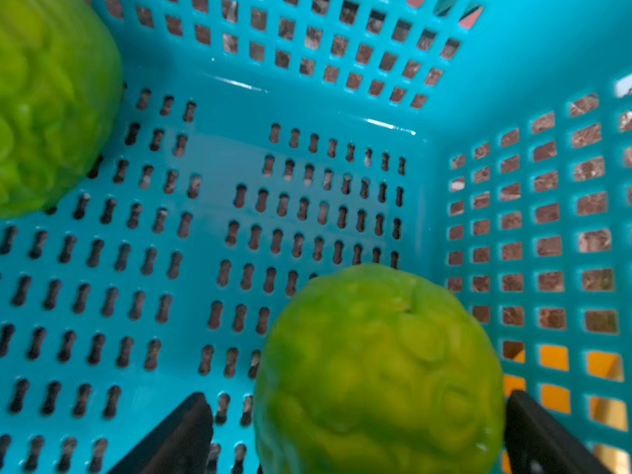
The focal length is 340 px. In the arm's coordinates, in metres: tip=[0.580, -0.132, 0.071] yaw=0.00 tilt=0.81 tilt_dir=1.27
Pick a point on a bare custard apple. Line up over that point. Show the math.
Bare custard apple: at (376, 342)
Spot straight below the gripper: (355, 408)
Offset right in the image: about -0.001 m
Offset up in the image: about 0.017 m
Image right, in the arm's axes = (cos(yaw), sin(yaw)) = (cos(0.00), sin(0.00)) = (1.000, 0.000)
Image up, in the arm's axes = (-sin(yaw), cos(yaw)) = (0.000, 1.000)
Move = offset right * image right + offset up * image up = -0.001 * (1.000, 0.000) + 0.017 * (0.000, 1.000) = (-0.001, 0.017) m
Goal = tip + move = (0.580, -0.132) + (-0.001, 0.017) = (0.579, -0.115) m
Length of the move = sqrt((-0.001)^2 + 0.017^2) = 0.017 m
Lined up already (within 0.02 m)? 0.017 < 0.02, so yes
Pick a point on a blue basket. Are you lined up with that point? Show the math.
Blue basket: at (557, 57)
Spot straight below the gripper: (355, 408)
Offset right in the image: about 0.062 m
Offset up in the image: about 0.102 m
Image right, in the arm's axes = (cos(yaw), sin(yaw)) = (cos(0.00), sin(0.00)) = (1.000, 0.000)
Image up, in the arm's axes = (-sin(yaw), cos(yaw)) = (0.000, 1.000)
Move = offset right * image right + offset up * image up = 0.062 * (1.000, 0.000) + 0.102 * (0.000, 1.000) = (0.062, 0.102) m
Goal = tip + move = (0.580, -0.132) + (0.062, 0.102) = (0.642, -0.030) m
Length of the move = sqrt(0.062^2 + 0.102^2) = 0.119 m
Lined up (within 0.02 m)? 0.119 >= 0.02, so no
